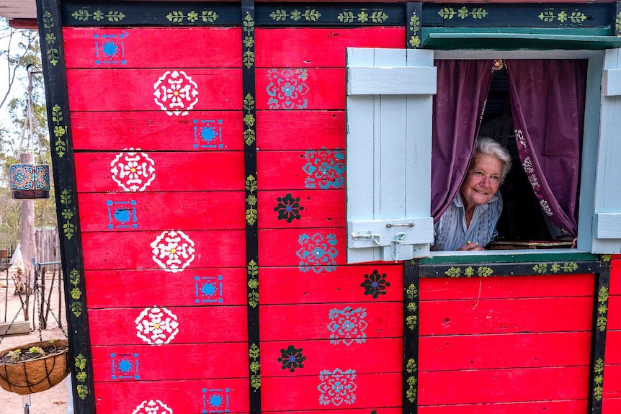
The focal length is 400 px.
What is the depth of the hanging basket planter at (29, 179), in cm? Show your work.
Opposite edges: (10, 181), (50, 181)
Actual size ≈ 33.6 cm
Apparent size = 50 - 10 = 40 px
Distance = focal length × actual size / apparent size = 400 × 33.6 / 40 = 336.0 cm
